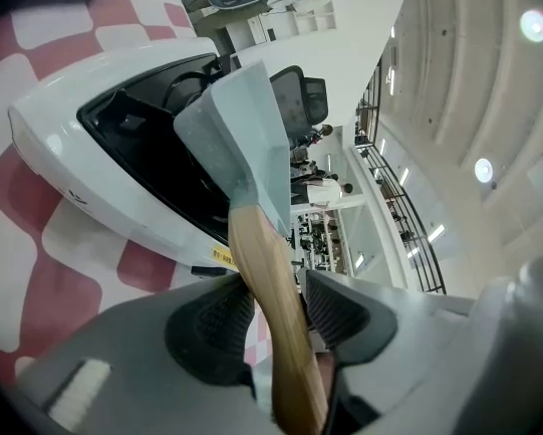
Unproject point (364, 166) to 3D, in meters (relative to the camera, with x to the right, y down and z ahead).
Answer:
(2.954, -1.588, 4.110)

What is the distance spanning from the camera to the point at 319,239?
392.7cm

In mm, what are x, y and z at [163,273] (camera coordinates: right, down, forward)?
(-128, 68, 158)

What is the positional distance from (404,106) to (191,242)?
8312mm

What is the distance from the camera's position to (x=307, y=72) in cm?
200.0

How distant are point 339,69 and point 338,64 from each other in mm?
100

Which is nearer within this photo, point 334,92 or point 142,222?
point 142,222

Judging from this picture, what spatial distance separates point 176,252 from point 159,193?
56 millimetres

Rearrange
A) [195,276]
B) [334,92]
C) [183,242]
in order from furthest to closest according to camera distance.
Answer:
1. [334,92]
2. [195,276]
3. [183,242]

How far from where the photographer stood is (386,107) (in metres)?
4.932

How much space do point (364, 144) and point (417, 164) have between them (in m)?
2.224

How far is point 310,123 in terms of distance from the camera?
987 millimetres

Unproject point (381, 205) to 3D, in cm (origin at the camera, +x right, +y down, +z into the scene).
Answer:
(282.0, -25.8, 331.3)

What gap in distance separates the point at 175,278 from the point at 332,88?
11.681ft

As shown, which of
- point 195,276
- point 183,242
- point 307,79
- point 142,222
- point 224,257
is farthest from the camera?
point 307,79

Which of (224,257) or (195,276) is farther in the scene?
(195,276)

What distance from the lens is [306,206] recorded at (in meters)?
4.242

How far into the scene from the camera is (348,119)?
2779 mm

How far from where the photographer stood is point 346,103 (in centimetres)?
247.3

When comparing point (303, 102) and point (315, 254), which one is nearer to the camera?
point (303, 102)

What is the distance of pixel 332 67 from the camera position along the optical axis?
73.03 inches

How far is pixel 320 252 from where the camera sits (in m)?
3.729

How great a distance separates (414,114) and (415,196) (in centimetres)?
349.0
